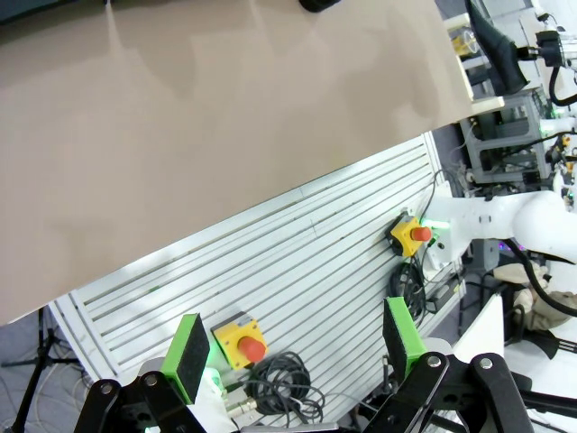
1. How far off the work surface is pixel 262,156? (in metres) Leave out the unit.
0.000
